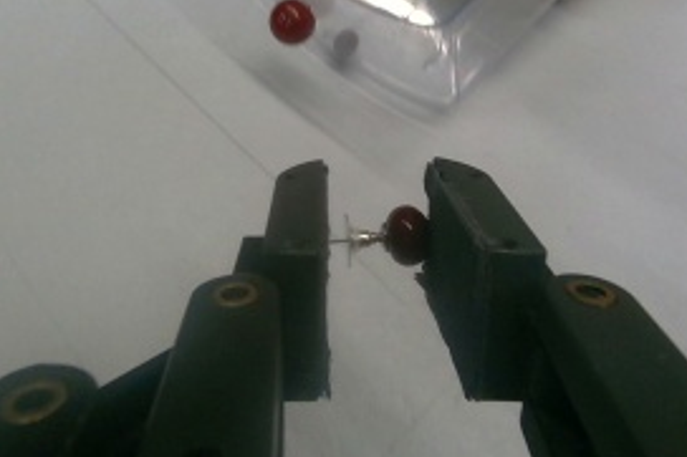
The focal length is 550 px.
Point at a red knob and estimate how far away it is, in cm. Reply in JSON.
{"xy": [291, 21], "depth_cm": 19.9}
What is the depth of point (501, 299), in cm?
7.6
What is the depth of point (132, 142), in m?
0.223
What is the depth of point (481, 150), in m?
0.209
